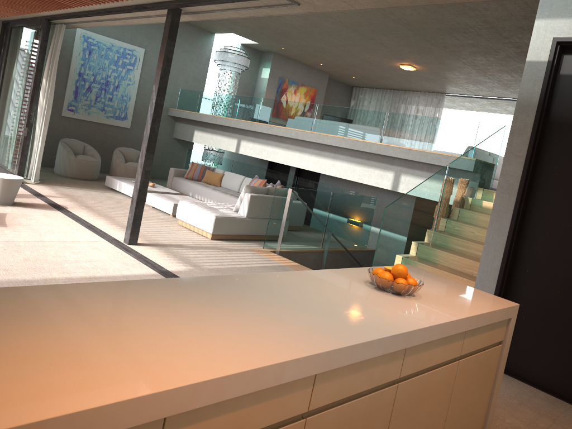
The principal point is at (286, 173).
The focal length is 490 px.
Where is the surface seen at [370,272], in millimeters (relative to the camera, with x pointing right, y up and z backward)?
(471, -555, -2747)

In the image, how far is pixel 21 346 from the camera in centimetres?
133

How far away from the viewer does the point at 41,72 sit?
9086 mm

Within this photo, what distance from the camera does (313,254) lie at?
26.7 feet

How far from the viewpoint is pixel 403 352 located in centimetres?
216

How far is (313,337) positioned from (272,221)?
18.6 ft

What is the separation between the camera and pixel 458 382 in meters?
2.67

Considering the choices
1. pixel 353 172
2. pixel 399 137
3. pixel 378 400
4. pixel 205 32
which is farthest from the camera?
pixel 205 32

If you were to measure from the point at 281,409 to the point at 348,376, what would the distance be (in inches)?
14.0

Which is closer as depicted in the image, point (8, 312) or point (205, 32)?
point (8, 312)

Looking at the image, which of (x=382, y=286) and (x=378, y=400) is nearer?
(x=378, y=400)

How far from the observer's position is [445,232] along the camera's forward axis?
6.82m

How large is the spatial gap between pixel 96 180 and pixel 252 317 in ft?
32.7

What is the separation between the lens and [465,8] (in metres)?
7.86

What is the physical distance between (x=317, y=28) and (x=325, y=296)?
9.48m

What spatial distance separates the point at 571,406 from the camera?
12.9ft

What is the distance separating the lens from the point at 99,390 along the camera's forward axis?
120cm

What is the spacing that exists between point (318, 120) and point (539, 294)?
6.14 meters

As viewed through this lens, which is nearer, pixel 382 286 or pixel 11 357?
pixel 11 357

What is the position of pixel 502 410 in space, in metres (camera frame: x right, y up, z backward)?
(1.58, -1.74, -3.61)

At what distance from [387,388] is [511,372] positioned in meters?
2.88

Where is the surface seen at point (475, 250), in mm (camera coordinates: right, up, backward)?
(2378, -974, -6208)

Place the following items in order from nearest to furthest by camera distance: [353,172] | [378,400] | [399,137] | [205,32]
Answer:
[378,400], [399,137], [353,172], [205,32]
